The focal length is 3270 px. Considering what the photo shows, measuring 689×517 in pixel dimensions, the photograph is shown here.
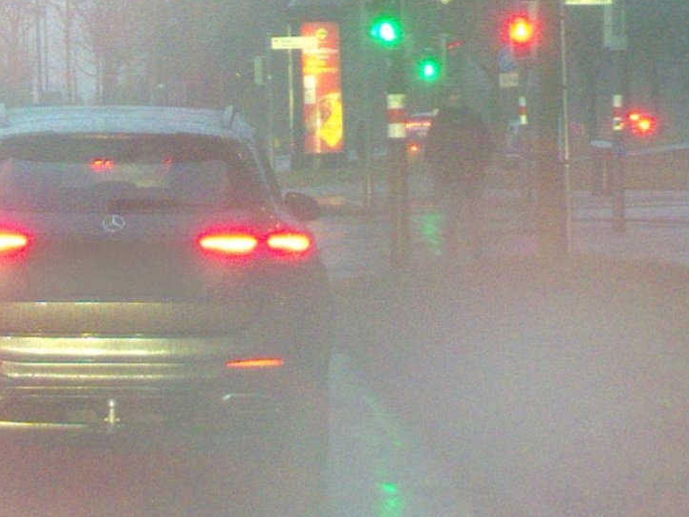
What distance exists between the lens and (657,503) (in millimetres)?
11975

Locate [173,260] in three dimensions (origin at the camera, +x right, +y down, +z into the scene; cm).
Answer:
(-68, 1, 1308)

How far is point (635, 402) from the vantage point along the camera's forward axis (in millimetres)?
15062

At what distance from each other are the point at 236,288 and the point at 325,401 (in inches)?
22.6

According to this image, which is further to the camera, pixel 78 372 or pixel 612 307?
pixel 612 307

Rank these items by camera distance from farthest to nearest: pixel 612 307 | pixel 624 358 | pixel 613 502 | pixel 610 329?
1. pixel 612 307
2. pixel 610 329
3. pixel 624 358
4. pixel 613 502

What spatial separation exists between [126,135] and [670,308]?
7.94 meters

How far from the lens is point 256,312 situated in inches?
516

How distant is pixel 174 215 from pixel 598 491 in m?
2.01

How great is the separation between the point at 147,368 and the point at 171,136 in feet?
3.06

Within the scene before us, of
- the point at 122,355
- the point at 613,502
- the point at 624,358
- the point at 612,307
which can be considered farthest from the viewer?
the point at 612,307

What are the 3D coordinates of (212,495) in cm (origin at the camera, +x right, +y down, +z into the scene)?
(-53, 94, 1307)

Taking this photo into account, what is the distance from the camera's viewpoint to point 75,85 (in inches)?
513

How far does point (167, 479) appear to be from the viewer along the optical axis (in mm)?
13027

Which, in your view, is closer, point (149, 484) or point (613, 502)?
point (613, 502)

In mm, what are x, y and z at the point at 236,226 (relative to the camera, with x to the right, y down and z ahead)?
(-431, -127, 13100)

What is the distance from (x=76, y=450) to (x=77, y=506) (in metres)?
0.22

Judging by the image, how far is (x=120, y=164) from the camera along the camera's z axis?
13.1 m

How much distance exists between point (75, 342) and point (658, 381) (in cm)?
382

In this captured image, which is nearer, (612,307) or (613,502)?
(613,502)

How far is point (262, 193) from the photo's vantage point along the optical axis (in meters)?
13.1

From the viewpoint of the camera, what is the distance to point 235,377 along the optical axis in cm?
1303

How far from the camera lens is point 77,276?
42.5 ft
